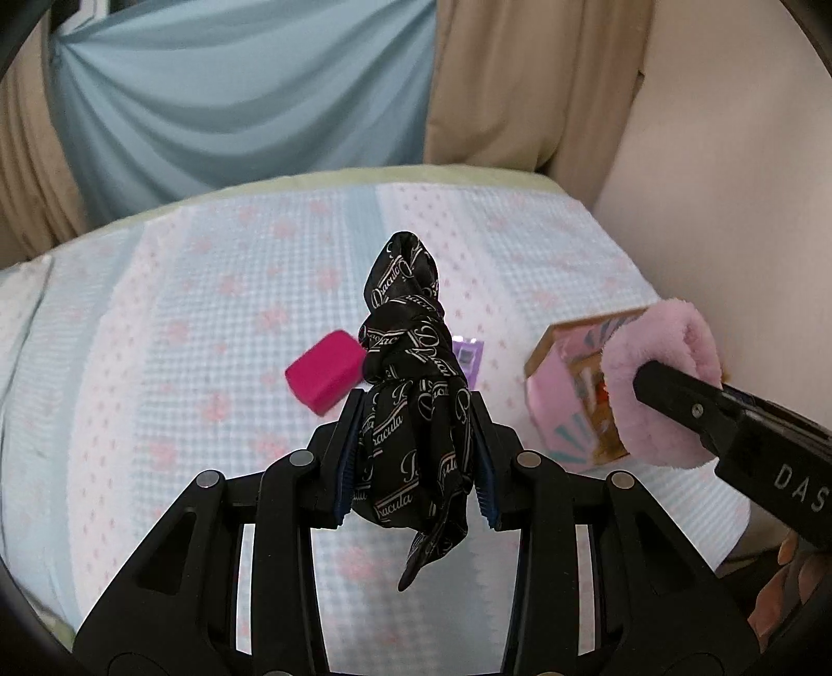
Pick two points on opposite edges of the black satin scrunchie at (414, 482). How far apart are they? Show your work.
Real size ≈ 3.3 cm
Opposite edges: (365, 410), (469, 413)
Size in pixels = √((469 - 365)² + (413 - 410)²) = 104 px
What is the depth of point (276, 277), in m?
0.509
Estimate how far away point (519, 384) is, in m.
0.428
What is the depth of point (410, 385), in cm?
10.0
